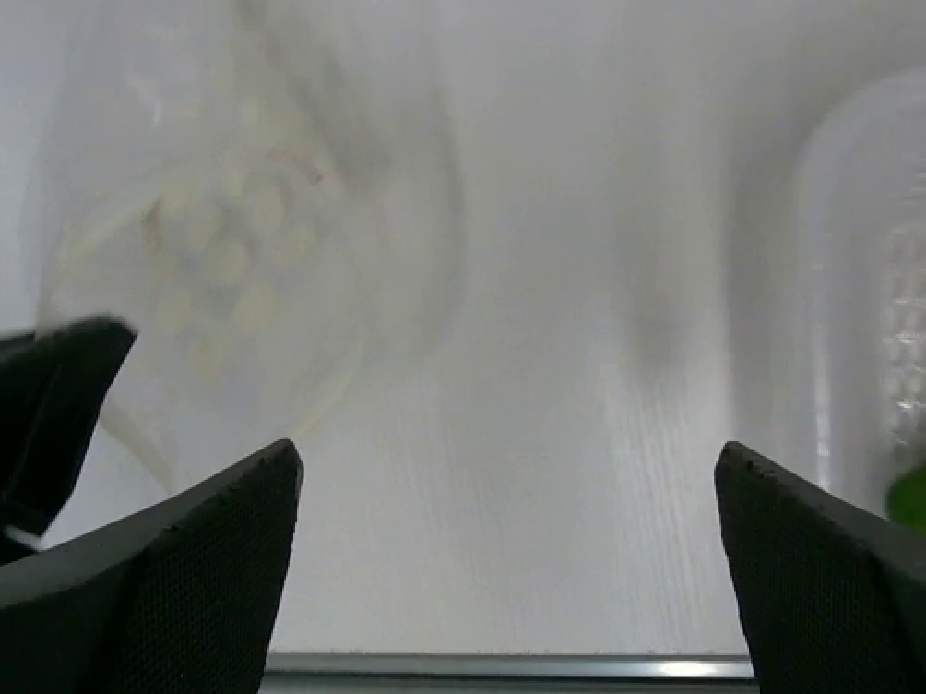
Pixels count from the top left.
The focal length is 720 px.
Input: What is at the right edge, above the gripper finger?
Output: A whitish plastic container
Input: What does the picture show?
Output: Dark gripper fingers are over a white surface, with a blurry translucent item holding pale pieces on the left and part of a whitish plastic container on the right.
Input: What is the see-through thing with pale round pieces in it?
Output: It looks like a clear plastic bag, though it is blurry.
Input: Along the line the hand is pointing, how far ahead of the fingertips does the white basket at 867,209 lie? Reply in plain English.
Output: 0.205 metres or so.
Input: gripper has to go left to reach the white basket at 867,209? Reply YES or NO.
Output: NO.
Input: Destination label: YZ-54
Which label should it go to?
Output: It should go to YZ-54.
